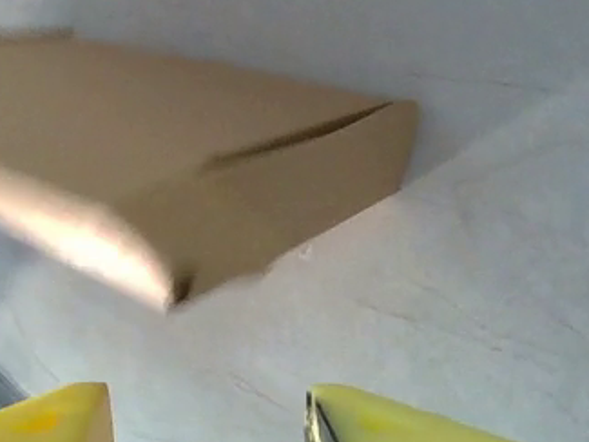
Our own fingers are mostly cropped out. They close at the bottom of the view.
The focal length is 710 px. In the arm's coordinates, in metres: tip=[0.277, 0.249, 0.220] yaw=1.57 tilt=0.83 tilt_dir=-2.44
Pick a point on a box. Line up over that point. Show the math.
Box: pixel (115, 151)
Going straight down, the gripper lands at: (539, 308)
Error right in the image ~ -0.079 m
Error up in the image ~ 0.051 m
Image right, in the arm's axes = (cos(yaw), sin(yaw)) = (cos(1.57), sin(1.57)) = (0.001, 1.000)
Image up, in the arm's axes = (-sin(yaw), cos(yaw)) = (-1.000, 0.001)
Move = error right * image right + error up * image up = -0.079 * (0.001, 1.000) + 0.051 * (-1.000, 0.001) = (-0.051, -0.079) m
New position = tip + move = (0.277, 0.249) + (-0.051, -0.079) = (0.226, 0.170) m
Distance to move = sqrt((-0.051)**2 + (-0.079)**2) = 0.094 m
Lined up before moving (within 0.02 m)? 0.094 >= 0.02, so no
